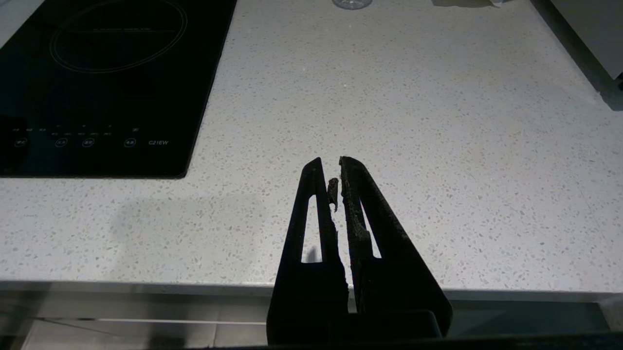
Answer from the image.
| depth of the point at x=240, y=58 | 40.7 cm. |
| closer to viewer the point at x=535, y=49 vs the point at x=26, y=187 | The point at x=26, y=187. |
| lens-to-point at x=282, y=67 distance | 39.5 cm. |
